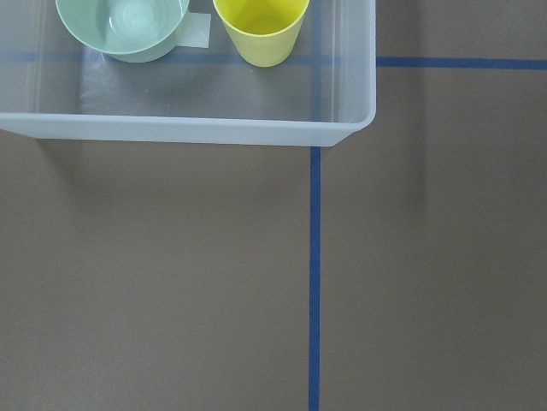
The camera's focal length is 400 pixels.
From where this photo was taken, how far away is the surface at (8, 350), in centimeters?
around 37.1 centimeters
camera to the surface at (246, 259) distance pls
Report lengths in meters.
around 0.378 meters
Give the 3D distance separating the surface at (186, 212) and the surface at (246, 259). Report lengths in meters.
around 0.072 meters
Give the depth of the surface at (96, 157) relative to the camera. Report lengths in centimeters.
around 38.3 centimeters
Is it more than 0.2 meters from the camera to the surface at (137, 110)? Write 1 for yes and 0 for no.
1
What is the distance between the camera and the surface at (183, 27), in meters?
around 0.380 meters
